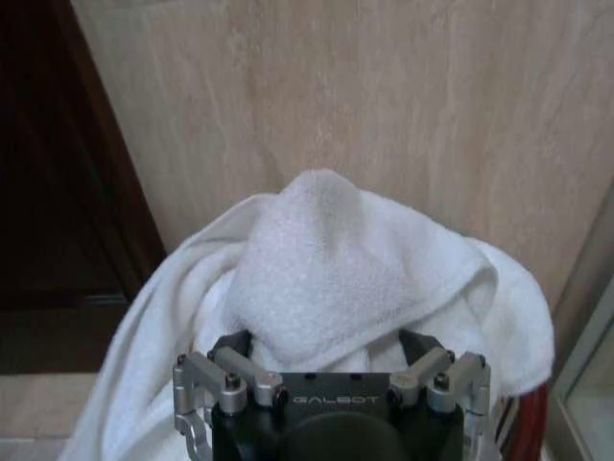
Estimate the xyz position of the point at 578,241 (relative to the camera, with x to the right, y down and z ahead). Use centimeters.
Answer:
(29.8, 0.7, 34.2)

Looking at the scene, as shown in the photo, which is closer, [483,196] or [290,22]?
[290,22]

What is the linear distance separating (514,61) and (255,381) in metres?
0.288

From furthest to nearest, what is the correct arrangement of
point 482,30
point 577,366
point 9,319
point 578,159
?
1. point 9,319
2. point 577,366
3. point 578,159
4. point 482,30

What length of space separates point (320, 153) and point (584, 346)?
35.6cm

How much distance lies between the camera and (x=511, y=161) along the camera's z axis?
30.7 cm

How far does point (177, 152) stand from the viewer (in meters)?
0.333

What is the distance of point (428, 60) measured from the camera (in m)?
0.271

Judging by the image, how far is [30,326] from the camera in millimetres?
679

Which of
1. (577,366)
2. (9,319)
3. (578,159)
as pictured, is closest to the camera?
(578,159)

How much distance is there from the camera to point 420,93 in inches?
11.21

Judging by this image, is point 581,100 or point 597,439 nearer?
point 581,100

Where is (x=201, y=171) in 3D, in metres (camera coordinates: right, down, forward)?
(-0.120, -0.052, 0.341)

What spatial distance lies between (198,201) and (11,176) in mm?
376

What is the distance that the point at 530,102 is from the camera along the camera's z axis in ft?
0.922

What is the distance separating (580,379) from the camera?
382mm

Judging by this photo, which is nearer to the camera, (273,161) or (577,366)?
(273,161)

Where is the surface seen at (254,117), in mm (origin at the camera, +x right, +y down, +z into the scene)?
(-56, -86, 307)

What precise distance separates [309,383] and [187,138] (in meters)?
0.256

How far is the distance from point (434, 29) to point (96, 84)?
1.022 feet

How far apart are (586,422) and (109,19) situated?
628 millimetres

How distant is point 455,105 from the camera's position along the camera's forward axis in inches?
11.30

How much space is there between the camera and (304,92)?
29.3 centimetres
